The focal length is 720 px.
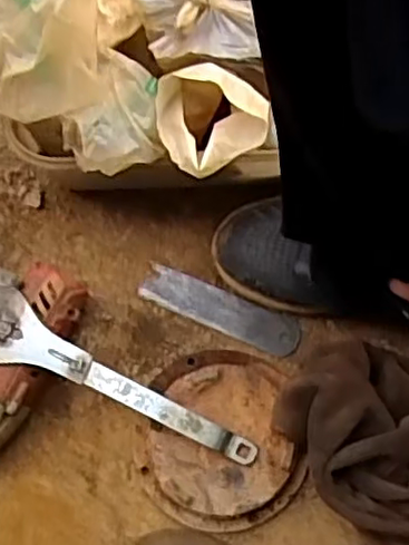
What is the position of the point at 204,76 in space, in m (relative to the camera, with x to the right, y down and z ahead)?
(0.000, -0.139, 0.519)

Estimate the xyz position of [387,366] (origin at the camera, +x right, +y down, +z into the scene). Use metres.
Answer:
(0.155, 0.080, 0.599)

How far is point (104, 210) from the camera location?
2.223 ft

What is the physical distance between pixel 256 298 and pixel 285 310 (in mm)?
29

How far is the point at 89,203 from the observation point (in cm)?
67.3

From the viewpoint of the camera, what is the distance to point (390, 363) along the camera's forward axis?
23.50 inches

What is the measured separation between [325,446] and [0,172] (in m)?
0.39

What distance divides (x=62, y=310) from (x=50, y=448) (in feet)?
0.41

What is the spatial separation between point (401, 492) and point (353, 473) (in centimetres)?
4.3

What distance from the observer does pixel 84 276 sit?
657mm

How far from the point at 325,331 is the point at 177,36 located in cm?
28.2

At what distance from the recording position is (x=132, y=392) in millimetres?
575

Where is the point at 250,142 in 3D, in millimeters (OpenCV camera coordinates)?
(34, -95, 531)

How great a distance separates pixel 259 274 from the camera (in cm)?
61.0

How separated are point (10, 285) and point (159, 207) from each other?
166mm

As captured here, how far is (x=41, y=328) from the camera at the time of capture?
58.4cm

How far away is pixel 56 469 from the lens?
2.035 feet

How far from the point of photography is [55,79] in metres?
0.52
